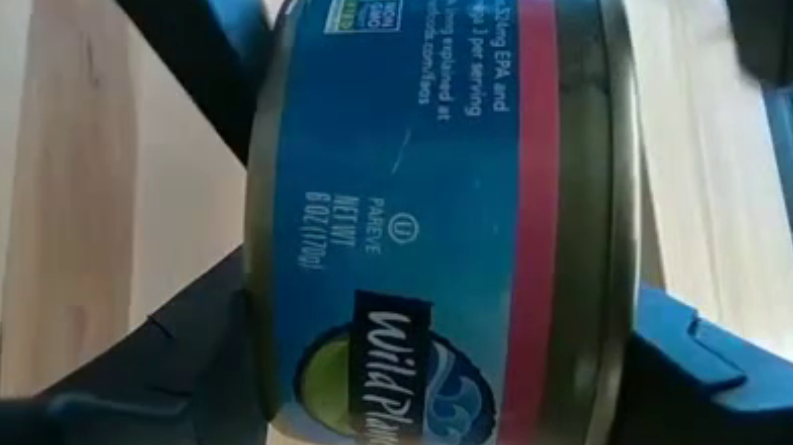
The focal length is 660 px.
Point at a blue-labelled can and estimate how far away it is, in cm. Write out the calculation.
Position in the image: (444, 164)
Opposite edges: (249, 208), (638, 222)
Size in the image = √((638 - 249)² + (222 - 208)²) = 389 px
Real size ≈ 4.4 cm
Depth = focal length · real size / size in the image = 660 · 4.4 / 389 = 7.5 cm
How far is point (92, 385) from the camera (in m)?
0.06
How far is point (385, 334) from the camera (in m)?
0.08
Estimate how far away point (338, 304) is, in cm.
7.6
